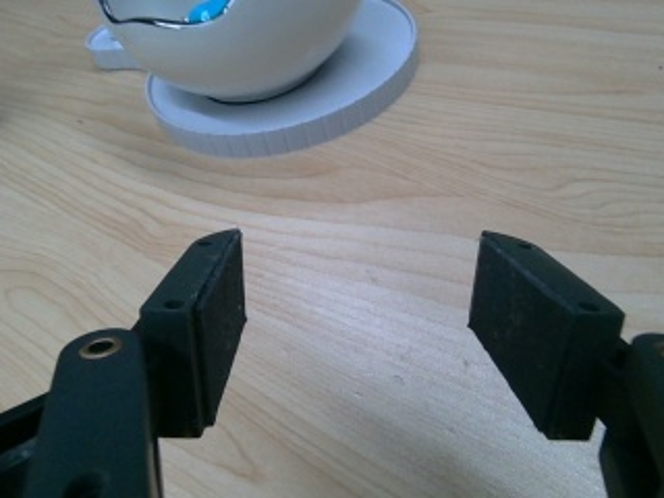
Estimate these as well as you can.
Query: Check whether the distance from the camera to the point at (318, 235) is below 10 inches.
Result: Yes.
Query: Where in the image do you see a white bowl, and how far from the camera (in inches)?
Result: (237, 40), 7.5 inches
